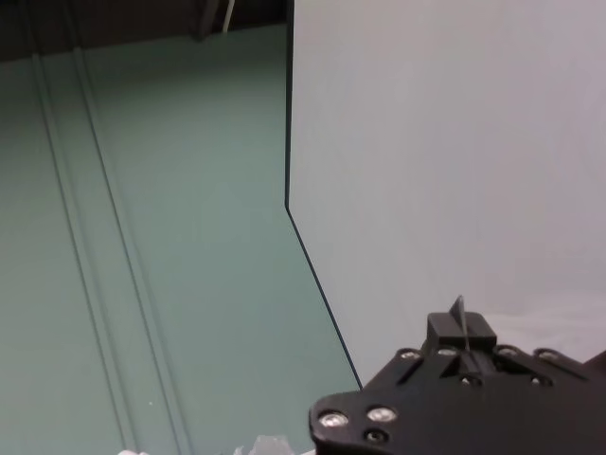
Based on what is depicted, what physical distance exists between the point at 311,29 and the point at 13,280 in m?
1.30

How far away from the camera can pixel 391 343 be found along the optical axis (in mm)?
611

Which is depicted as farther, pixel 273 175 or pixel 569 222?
pixel 273 175

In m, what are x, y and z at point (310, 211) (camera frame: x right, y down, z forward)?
(-0.002, -0.033, 0.799)

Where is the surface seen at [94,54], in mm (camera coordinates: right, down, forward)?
(-698, -580, 1858)

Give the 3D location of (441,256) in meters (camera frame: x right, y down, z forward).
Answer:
(0.094, 0.015, 0.416)

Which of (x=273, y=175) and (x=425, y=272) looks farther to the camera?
(x=273, y=175)

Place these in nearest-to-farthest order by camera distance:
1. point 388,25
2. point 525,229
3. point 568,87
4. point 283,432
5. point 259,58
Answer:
1. point 568,87
2. point 525,229
3. point 388,25
4. point 283,432
5. point 259,58

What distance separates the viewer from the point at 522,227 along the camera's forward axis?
307mm

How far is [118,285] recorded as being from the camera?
61.03 inches

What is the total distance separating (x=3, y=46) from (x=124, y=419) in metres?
1.24

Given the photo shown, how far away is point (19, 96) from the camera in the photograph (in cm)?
176.8

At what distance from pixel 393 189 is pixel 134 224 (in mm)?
1289

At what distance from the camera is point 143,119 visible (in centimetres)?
177.1

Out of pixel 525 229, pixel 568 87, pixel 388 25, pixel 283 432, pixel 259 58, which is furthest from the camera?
pixel 259 58

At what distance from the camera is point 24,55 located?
1840mm

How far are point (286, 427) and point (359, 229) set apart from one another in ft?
3.22

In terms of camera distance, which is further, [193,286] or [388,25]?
[193,286]

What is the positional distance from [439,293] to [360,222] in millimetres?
164

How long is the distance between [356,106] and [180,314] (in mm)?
1155

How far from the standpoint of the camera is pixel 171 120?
177.8 cm

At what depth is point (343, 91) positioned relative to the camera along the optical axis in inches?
20.25

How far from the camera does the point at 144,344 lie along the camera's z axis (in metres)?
1.49
